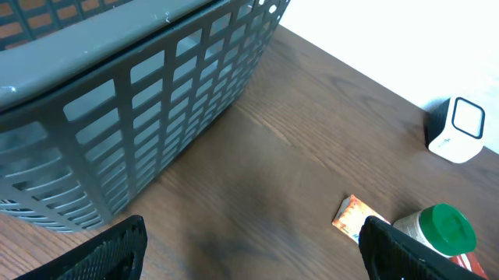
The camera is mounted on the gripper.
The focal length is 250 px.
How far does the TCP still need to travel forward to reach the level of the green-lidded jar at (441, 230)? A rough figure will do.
7 in.
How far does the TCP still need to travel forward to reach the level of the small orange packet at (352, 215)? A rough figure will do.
8 in.
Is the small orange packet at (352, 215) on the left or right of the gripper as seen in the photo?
Right.
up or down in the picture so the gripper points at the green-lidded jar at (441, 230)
Down.
